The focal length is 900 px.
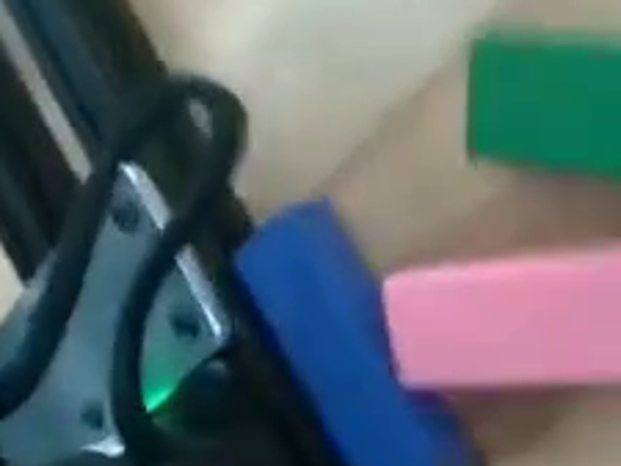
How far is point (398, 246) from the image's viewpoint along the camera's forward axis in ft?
0.722

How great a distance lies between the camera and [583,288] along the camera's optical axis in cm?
17.0

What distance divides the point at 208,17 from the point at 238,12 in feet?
0.039

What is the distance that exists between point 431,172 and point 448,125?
12 millimetres

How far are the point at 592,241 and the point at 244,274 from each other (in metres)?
0.089

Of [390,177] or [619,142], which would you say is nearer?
[619,142]

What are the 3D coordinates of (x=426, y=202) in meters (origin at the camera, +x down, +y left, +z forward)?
(-0.007, -0.028, 0.211)

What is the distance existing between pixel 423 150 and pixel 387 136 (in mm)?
11

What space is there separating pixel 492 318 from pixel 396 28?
70 mm

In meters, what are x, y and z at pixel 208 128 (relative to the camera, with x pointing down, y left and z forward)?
(-0.025, 0.024, 0.239)

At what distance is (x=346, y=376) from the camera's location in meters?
0.212

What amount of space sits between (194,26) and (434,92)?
3.16 inches

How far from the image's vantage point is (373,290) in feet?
0.714

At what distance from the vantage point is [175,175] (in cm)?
24.2

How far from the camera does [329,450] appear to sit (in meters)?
0.215

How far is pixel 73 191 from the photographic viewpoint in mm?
278

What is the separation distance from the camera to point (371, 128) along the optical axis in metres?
0.219

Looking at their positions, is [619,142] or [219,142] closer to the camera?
[619,142]

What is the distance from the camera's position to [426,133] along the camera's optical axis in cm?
20.8

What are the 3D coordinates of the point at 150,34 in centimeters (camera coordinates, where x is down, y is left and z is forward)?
(-5.4, 4.1, 26.9)
